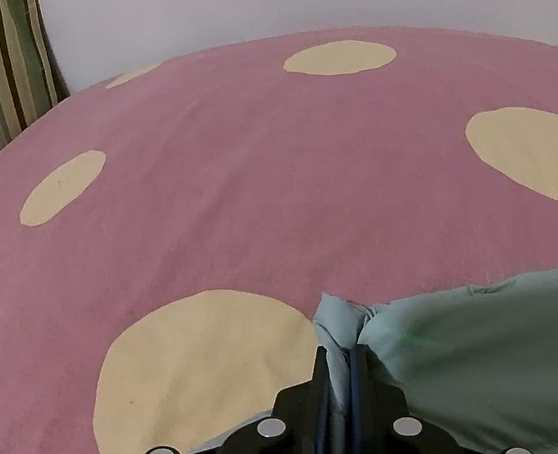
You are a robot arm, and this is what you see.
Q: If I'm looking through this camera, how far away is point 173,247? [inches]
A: I'd estimate 7 inches.
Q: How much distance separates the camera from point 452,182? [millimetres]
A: 167 millimetres from the camera.
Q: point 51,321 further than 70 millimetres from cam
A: Yes
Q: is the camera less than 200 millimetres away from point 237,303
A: Yes
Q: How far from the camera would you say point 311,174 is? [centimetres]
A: The depth is 19 centimetres.
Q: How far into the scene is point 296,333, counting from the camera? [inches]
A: It's roughly 5 inches from the lens.
